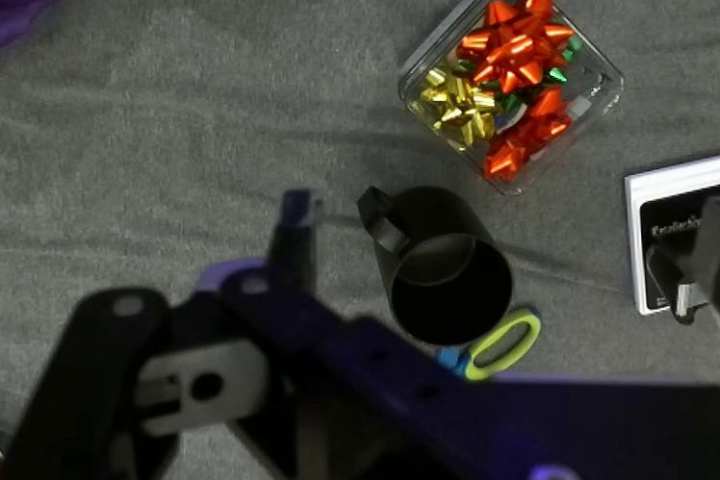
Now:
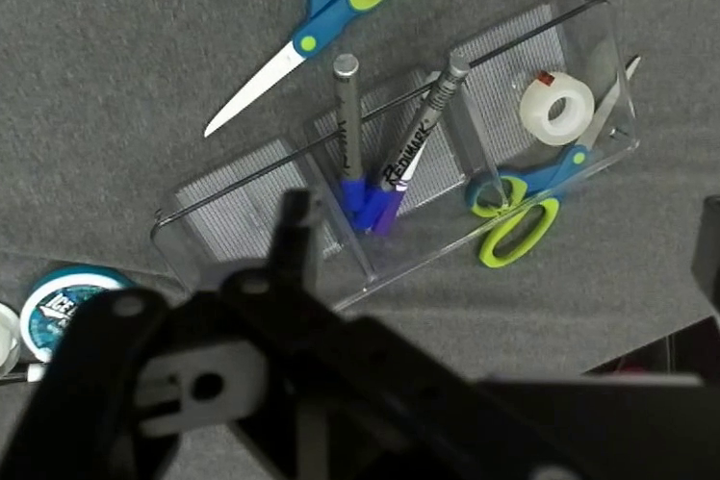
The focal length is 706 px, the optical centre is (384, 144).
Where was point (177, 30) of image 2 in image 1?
hidden
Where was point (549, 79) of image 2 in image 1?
hidden
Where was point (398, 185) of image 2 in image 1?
out of view
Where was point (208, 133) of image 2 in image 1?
hidden
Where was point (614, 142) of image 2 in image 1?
out of view
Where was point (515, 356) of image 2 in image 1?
out of view
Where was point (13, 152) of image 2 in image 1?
hidden
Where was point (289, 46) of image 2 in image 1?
hidden
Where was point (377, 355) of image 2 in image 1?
on the gripper
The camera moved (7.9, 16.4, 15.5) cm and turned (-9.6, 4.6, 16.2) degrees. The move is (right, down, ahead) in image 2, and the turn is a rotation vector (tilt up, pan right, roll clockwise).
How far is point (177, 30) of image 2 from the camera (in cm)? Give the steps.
In image 1: hidden, so can't triangulate
Estimated depth: about 45.1 cm
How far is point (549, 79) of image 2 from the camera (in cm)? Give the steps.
In image 1: hidden, so can't triangulate
Estimated depth: about 52.5 cm
